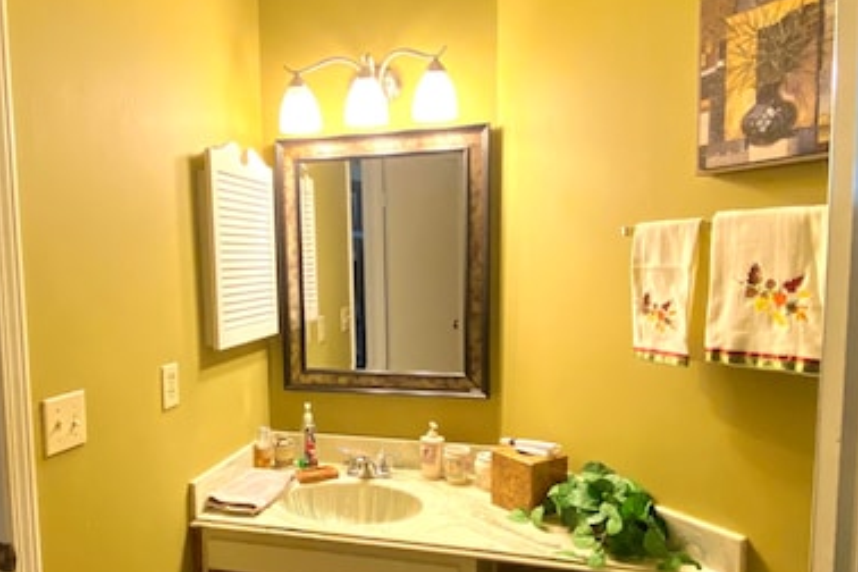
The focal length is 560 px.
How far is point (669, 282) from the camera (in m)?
1.321
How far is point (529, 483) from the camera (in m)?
1.577
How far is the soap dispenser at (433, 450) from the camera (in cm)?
181.1
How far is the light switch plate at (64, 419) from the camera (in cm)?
114.6
